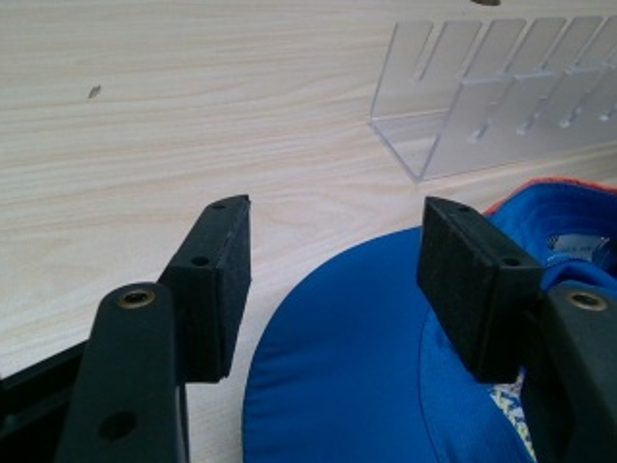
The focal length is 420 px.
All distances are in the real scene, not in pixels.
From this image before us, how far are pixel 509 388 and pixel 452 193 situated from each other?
0.394 feet

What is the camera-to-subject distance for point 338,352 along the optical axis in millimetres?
151

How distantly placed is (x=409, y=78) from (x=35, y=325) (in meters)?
0.246

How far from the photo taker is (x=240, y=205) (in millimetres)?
106

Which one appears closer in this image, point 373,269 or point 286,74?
point 373,269

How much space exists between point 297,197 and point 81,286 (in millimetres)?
114

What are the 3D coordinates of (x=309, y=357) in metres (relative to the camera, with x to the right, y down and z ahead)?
(0.000, 0.045, 0.147)

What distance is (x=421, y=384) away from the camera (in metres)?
0.159

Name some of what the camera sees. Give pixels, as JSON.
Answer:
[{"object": "clear plastic slotted rack", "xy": [538, 99]}]

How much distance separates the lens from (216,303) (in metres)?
0.079

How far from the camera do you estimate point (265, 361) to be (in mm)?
143

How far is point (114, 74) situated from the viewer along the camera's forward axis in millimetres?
286

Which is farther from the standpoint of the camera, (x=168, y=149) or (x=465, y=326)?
(x=168, y=149)

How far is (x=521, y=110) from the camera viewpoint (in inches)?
9.39

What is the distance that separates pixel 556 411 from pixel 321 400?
0.298 feet

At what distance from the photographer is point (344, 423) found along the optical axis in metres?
0.146

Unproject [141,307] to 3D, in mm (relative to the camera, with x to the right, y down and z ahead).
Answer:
(-28, 13, 71)

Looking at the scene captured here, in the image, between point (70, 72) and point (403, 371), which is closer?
point (403, 371)
